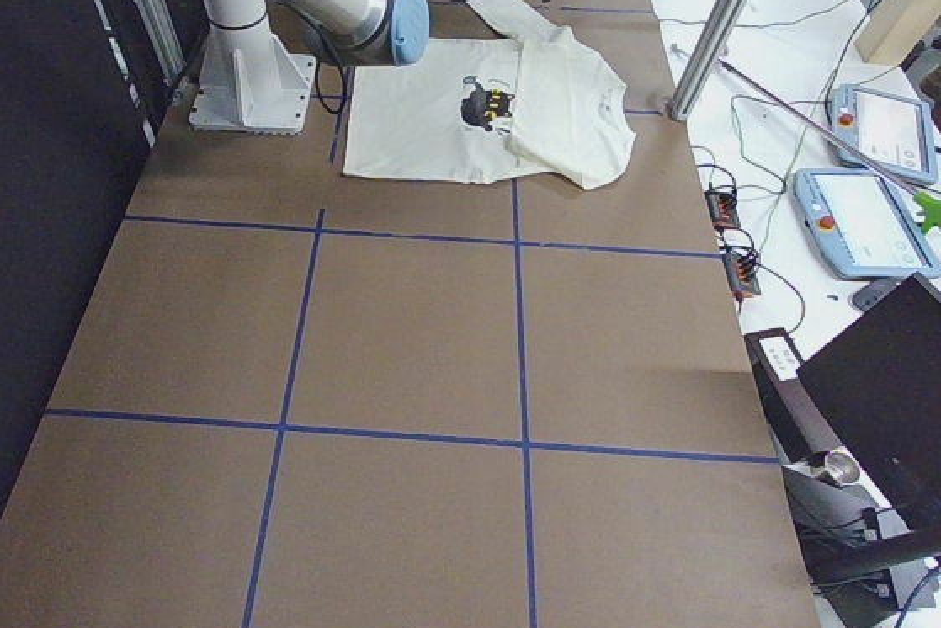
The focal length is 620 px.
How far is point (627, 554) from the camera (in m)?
0.91
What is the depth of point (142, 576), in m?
0.90
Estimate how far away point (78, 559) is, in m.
0.91
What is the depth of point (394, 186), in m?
1.32
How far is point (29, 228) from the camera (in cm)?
103.2
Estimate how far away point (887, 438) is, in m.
0.88
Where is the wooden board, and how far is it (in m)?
(908, 4), 1.580 m
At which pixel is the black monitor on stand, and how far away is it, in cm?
(855, 423), 92.7 cm
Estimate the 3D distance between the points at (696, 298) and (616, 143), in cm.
40.6
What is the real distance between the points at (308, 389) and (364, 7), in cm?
61.5
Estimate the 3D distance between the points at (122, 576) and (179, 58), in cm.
104.5
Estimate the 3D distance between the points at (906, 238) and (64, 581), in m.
1.72
